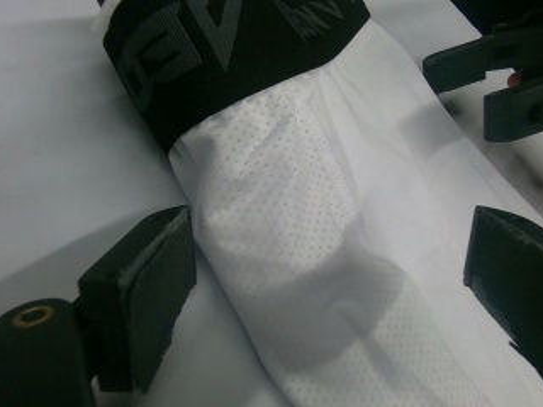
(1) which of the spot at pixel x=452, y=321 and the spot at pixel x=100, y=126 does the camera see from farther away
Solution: The spot at pixel x=452, y=321
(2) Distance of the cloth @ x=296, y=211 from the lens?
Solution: 4.1 inches
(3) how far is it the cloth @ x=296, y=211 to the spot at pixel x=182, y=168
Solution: 1.4 inches
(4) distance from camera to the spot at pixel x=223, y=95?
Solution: 3.8 inches
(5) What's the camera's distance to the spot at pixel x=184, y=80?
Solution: 3.8 inches
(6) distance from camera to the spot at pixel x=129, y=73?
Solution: 4.1 inches
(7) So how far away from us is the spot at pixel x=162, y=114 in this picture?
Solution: 4.0 inches
